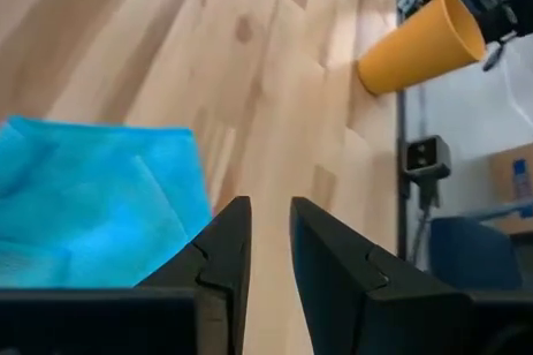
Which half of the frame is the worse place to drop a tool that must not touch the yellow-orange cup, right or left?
right
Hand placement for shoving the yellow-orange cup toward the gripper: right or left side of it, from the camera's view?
right
